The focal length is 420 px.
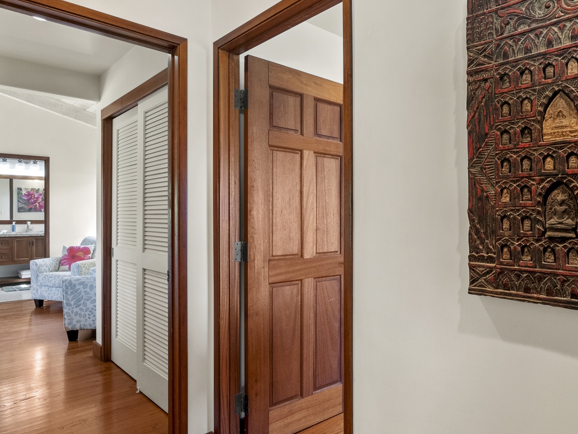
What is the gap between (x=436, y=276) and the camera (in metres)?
1.24

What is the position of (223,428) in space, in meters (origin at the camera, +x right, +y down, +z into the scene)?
(-0.34, 1.09, 2.20)

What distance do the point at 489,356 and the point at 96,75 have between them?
4119 mm

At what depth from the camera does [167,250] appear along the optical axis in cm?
281

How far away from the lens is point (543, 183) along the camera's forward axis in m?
1.00

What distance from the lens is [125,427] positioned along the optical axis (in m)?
2.57

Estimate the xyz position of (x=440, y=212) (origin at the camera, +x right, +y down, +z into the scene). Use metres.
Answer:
(0.45, -0.02, 1.23)

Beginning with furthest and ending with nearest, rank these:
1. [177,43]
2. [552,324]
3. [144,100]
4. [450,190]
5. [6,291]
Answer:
1. [6,291]
2. [144,100]
3. [177,43]
4. [450,190]
5. [552,324]

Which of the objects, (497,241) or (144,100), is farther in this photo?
(144,100)

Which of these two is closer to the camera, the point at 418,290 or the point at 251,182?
the point at 418,290

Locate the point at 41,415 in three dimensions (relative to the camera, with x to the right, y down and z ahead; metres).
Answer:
(-1.58, 1.26, 2.73)

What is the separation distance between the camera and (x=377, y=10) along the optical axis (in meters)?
1.40

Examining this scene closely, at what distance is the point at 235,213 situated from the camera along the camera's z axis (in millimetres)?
2203

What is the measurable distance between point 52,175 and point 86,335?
414cm

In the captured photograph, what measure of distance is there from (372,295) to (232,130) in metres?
1.19

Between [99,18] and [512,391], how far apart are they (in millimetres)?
2122

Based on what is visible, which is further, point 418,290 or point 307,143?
point 307,143

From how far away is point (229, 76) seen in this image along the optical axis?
86.4 inches

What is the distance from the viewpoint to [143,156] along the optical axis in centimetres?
308

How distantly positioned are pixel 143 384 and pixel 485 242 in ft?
8.98

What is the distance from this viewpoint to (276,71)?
2.29 m

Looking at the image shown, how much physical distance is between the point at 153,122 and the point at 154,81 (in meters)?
0.29

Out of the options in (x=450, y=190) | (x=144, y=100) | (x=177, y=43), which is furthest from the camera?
(x=144, y=100)
